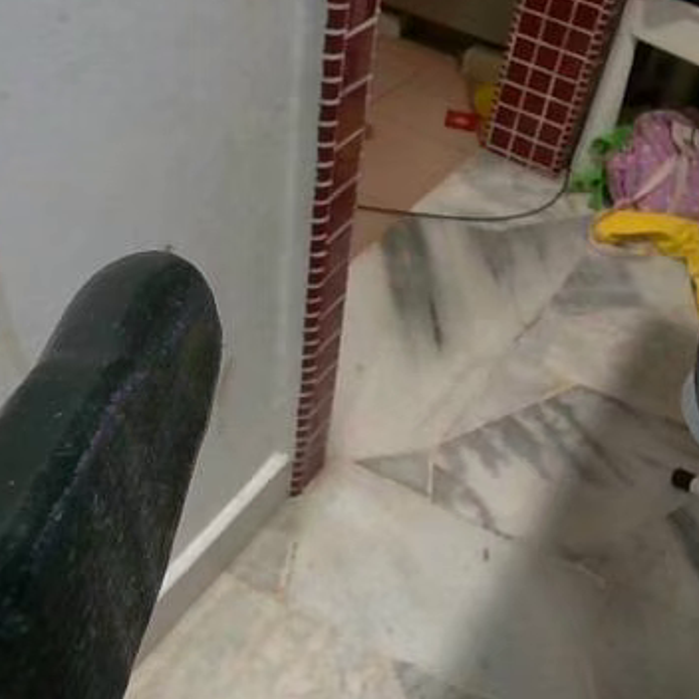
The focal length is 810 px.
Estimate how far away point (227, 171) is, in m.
0.600
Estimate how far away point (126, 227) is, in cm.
52.4
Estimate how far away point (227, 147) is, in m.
0.586
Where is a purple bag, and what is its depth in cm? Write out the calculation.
Location: (678, 167)
Edge pixels: (674, 212), (693, 111)
Size in pixels = sqrt((693 - 674)^2 + (212 - 111)^2) = 103 px
True size: about 19.7 cm
Depth = focal length * true size / size in pixels = 810 * 19.7 / 103 = 154.9 cm
